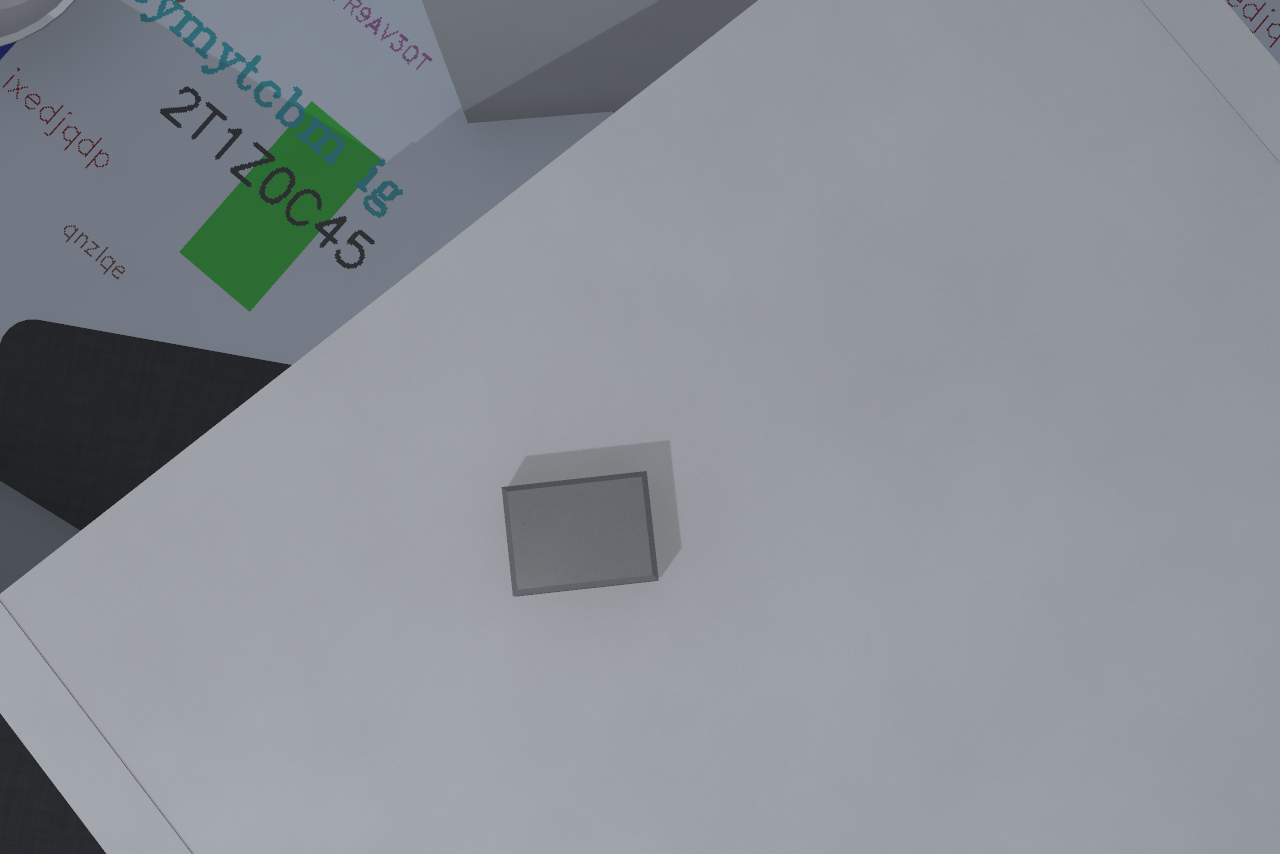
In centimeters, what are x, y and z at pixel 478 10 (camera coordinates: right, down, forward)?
(-5.0, -13.0, 59.5)

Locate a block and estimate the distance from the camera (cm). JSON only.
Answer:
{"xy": [580, 533], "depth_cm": 43.8}

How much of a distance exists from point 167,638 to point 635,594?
11.1 cm

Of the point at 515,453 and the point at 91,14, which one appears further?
the point at 91,14

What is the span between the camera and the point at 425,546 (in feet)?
1.479

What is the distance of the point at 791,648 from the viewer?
0.448 meters

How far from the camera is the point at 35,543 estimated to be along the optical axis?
0.616 meters

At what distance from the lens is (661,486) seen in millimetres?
452

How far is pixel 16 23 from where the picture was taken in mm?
721

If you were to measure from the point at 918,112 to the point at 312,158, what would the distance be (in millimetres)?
330

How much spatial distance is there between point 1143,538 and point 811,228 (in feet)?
0.353

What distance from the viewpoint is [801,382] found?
454 millimetres

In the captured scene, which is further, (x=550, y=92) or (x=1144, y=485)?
(x=550, y=92)

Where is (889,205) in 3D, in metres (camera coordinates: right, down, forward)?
(0.060, -0.053, 0.458)

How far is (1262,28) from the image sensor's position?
0.730 m

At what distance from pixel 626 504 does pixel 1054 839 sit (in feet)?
0.415

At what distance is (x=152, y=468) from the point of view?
2.346 ft

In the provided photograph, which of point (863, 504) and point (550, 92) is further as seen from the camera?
point (550, 92)
